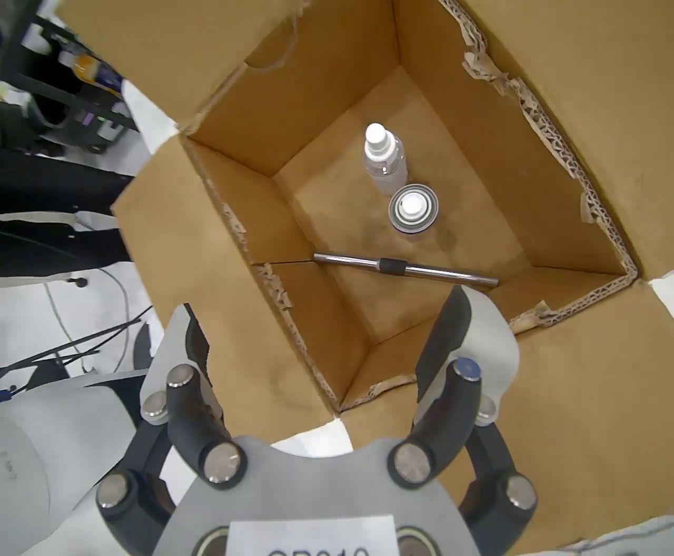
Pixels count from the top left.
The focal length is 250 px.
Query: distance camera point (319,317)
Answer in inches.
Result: It's roughly 10.8 in from the lens.
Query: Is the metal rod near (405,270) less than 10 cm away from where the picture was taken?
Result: nope
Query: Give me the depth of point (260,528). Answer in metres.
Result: Close to 0.048 m.
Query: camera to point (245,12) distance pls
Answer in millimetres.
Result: 183 mm or so.
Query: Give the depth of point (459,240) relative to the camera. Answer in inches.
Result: 11.8 in, roughly.
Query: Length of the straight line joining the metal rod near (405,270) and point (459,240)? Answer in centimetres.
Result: About 7.4 cm apart.
